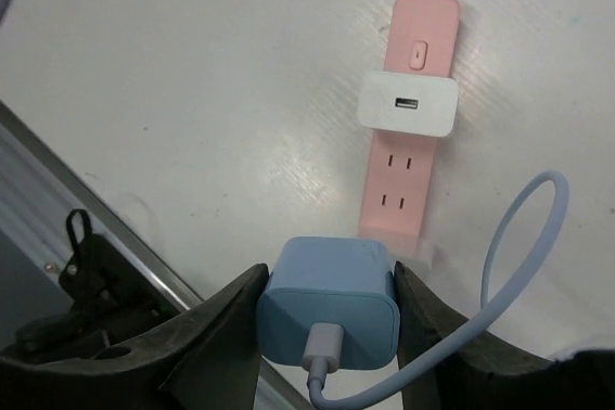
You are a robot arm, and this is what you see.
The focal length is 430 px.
If this image loads line by line from the bottom up, which of the pink socket strip or the small white charger block near <397, 102> appears on screen first? -> the small white charger block
Which half of the photo should I crop off to remove the pink socket strip, left or right? -> right
Suppose the small white charger block near <397, 102> were placed in the light blue charger block near <332, 281>'s spot. Would it appear smaller in the camera image than it does now? -> no
Relative to the light blue charger block near <332, 281>, does the small white charger block near <397, 102> belong to the background or the foreground of the shot? -> the background
Treating the picture as a map oriented with south at the top, which is further south: the small white charger block near <397, 102> or the light blue charger block near <332, 281>? -> the small white charger block
